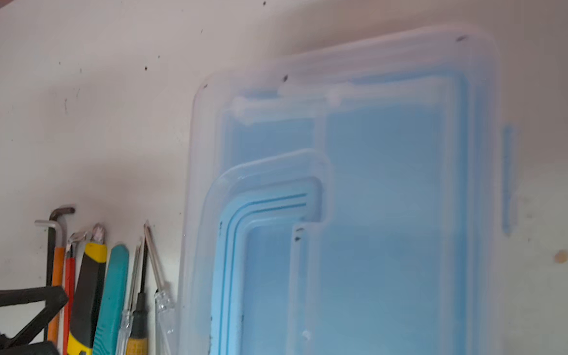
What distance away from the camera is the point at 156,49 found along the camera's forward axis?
36.8 centimetres

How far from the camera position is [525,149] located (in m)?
0.249

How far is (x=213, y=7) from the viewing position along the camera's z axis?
1.153ft

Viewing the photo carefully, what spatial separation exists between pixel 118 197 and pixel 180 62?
16.1 centimetres

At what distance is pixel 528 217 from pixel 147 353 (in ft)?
1.081

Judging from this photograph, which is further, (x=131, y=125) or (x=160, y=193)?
(x=131, y=125)

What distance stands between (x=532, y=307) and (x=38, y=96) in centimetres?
58.8

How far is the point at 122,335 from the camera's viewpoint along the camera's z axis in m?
0.304

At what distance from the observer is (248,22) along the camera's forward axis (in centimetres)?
33.4

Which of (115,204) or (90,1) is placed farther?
(90,1)

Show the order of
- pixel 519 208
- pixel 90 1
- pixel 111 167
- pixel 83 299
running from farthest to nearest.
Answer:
1. pixel 90 1
2. pixel 111 167
3. pixel 83 299
4. pixel 519 208

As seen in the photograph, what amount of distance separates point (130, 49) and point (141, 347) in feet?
1.070

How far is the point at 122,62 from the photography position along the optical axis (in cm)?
38.3

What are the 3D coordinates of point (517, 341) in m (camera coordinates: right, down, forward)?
(0.139, 0.096, 0.231)

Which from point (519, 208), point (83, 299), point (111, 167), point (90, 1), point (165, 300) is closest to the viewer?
point (519, 208)

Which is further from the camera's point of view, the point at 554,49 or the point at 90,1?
the point at 90,1

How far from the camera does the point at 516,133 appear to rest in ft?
0.829

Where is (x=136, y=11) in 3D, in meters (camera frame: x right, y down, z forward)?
(-0.185, -0.193, 0.389)

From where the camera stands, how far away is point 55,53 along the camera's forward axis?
1.425 ft

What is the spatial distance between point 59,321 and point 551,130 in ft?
1.628

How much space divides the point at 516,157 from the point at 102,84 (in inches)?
16.45

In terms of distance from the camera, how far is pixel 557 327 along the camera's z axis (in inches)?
8.95

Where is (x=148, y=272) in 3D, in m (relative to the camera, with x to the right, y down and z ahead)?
(-0.147, 0.096, 0.321)
